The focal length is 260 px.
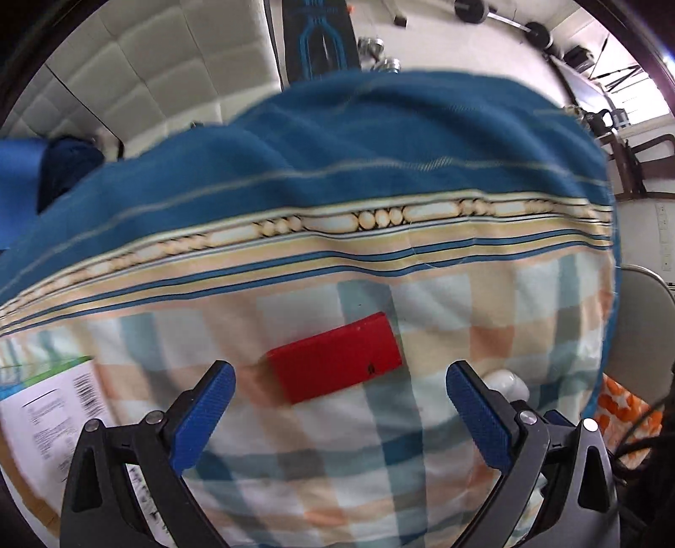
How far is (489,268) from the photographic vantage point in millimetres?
116

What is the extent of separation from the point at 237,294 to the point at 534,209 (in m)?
0.16

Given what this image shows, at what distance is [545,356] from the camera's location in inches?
5.05

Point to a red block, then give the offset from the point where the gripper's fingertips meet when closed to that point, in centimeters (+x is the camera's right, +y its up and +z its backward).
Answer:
(336, 363), offset (-0.1, -0.2, 1.1)

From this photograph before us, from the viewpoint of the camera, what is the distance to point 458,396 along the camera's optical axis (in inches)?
3.62

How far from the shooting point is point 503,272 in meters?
0.12

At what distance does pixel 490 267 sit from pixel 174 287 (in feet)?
0.53

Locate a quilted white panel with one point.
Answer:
(148, 76)

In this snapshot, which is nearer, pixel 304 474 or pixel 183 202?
pixel 183 202

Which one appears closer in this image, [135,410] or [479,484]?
[135,410]

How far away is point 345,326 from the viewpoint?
120mm

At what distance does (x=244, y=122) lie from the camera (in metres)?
0.10

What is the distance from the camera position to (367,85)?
0.10 meters

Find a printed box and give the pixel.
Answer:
[47,430]

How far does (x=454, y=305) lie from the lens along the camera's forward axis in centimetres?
12.0

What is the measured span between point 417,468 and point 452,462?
1.10 inches

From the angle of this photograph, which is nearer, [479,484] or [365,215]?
[365,215]

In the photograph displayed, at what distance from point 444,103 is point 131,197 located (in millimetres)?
172

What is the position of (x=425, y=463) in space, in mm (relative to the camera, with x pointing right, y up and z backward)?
(57, -117, -134)

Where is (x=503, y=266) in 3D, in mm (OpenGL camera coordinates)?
(86, 10, -115)
